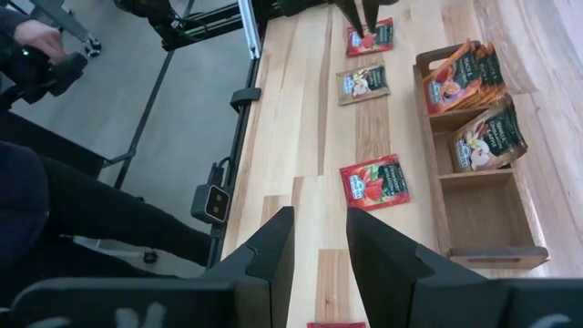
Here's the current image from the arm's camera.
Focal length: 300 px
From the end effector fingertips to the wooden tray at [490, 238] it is 269 mm.
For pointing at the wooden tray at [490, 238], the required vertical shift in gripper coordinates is down.
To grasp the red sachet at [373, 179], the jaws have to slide right.
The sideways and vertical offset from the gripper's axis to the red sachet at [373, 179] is 92 mm to the right and 91 mm down.
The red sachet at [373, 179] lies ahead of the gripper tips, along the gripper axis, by 247 mm.
